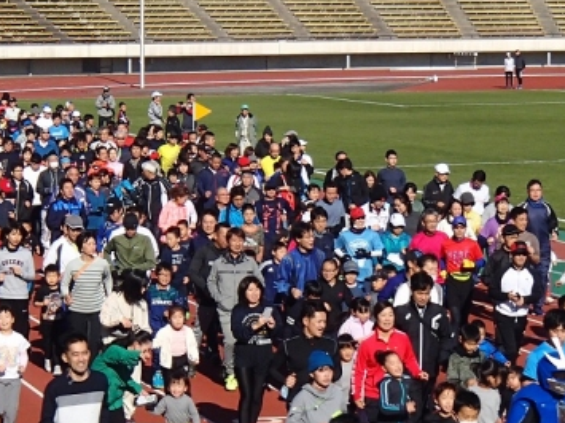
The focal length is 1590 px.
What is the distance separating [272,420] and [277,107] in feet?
121

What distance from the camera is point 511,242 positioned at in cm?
1664

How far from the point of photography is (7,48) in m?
63.8

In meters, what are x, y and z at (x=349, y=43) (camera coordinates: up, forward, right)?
(7.32, 69.28, 2.91)

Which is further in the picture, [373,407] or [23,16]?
[23,16]

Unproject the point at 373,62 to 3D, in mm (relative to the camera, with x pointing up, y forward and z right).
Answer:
(6608, 70683, 4022)

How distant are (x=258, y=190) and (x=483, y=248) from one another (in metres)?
3.41

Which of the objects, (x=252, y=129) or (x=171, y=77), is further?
(x=171, y=77)

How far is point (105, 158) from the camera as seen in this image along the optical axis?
2441 centimetres

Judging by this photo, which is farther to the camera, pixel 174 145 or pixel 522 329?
pixel 174 145

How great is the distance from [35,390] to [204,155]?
791 centimetres

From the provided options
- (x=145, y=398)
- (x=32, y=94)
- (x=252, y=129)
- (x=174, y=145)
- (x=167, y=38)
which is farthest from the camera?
(x=167, y=38)

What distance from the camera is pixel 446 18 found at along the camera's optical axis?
72.1 metres

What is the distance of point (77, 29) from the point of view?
218ft

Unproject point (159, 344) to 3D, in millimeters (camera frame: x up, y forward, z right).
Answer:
(-1180, 14129, -1089)

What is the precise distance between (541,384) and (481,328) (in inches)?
49.0

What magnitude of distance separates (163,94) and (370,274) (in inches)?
1537

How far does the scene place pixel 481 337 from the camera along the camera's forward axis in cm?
1336

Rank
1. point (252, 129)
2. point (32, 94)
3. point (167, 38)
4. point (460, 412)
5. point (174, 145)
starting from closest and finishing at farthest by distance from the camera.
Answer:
point (460, 412) → point (174, 145) → point (252, 129) → point (32, 94) → point (167, 38)

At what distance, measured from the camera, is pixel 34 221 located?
22.5m

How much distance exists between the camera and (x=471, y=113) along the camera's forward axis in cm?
4999

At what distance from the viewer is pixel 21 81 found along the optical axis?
62155 millimetres

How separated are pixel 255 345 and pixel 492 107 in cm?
3914
